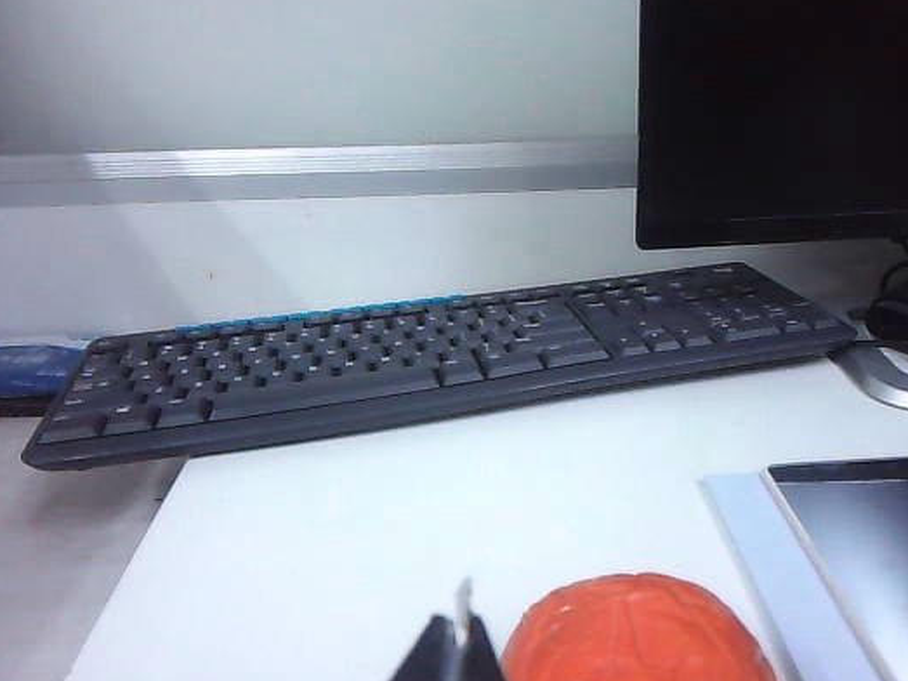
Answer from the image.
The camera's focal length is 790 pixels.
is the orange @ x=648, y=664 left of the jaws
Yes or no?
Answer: no
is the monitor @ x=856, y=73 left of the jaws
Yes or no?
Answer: no
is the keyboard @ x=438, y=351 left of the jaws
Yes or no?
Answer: yes
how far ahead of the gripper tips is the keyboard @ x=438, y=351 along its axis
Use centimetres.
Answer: about 31.3 centimetres
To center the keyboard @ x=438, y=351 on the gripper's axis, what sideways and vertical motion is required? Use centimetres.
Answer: 4.9 centimetres left, 14.6 centimetres down
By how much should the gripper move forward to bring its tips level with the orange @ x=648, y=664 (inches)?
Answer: about 2.3 inches
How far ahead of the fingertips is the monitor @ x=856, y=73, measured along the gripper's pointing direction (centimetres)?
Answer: about 34.0 centimetres
